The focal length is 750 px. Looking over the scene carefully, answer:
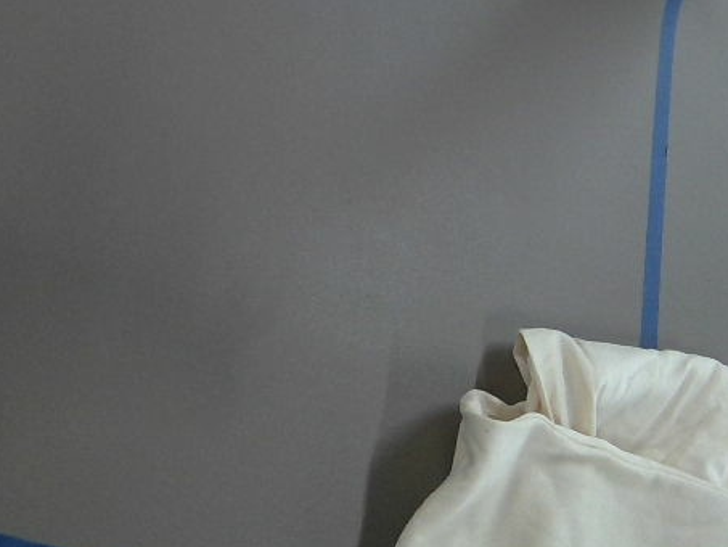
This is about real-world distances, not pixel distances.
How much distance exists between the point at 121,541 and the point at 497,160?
207 millimetres

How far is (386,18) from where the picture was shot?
0.310 meters

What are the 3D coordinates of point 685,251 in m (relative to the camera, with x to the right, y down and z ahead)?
(0.152, -0.010, 0.363)

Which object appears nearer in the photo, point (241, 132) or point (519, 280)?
point (241, 132)

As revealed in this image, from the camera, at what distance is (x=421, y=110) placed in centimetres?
30.7

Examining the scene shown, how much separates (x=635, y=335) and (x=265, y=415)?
0.177 m

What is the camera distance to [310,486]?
24.3 centimetres

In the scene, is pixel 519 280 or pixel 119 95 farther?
pixel 519 280

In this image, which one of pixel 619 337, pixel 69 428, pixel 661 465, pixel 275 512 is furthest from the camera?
pixel 619 337

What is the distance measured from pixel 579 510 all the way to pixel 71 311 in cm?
18.7

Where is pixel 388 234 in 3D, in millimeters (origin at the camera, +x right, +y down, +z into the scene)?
(9, -15, 283)

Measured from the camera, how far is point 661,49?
0.393m

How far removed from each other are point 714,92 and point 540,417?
242 mm

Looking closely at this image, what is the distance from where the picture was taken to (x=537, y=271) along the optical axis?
31.5cm

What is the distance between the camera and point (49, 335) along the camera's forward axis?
216 millimetres

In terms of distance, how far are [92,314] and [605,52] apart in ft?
0.906

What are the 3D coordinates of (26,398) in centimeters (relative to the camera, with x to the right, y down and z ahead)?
(-9.6, 3.5, 20.9)

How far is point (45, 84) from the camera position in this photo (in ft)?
0.768

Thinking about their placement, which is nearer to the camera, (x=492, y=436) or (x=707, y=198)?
(x=492, y=436)

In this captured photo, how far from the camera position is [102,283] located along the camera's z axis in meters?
0.227

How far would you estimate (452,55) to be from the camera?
322 mm

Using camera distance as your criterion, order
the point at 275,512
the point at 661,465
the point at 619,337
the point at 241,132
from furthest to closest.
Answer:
the point at 619,337 > the point at 661,465 > the point at 241,132 > the point at 275,512

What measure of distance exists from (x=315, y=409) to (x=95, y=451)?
0.072 m
